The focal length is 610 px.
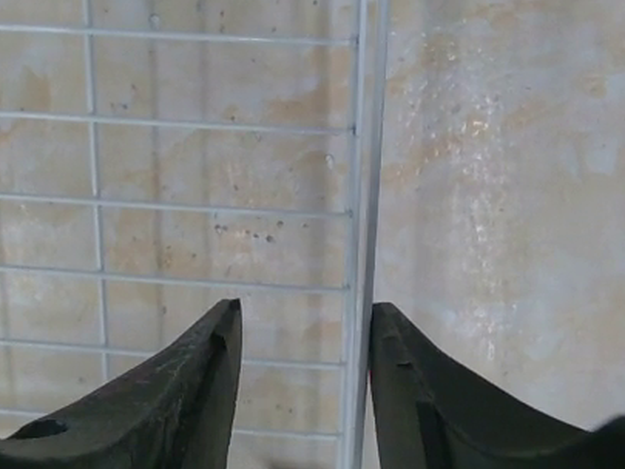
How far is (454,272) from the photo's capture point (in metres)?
0.244

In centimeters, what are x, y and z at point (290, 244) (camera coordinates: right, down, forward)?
(-0.9, 0.4, 24.5)

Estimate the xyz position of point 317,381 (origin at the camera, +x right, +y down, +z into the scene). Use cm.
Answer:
(0.2, 6.3, 25.8)

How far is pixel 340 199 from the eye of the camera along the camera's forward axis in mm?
240

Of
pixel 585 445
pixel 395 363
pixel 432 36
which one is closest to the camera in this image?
pixel 585 445

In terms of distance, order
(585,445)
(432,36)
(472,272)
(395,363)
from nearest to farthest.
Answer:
(585,445) < (395,363) < (432,36) < (472,272)

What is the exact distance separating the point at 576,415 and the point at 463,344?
59 mm

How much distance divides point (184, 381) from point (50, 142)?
178mm

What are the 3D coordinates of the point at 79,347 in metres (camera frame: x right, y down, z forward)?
(-0.099, 0.048, 0.259)

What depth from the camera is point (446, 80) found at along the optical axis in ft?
0.745

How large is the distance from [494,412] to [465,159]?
0.165 meters

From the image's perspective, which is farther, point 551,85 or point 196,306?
point 196,306

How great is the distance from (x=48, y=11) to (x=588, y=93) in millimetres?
207

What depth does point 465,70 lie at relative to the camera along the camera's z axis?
0.226 metres

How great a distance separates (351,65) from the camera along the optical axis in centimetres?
22.8

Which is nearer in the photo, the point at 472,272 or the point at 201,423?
the point at 201,423

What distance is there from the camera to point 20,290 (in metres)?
0.255

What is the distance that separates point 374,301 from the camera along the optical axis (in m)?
0.243

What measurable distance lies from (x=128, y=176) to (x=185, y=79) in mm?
45

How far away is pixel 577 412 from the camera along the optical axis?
0.839ft

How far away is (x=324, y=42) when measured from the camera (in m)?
0.224

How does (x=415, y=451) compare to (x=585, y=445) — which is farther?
(x=415, y=451)

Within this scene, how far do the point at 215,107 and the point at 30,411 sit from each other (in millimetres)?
158
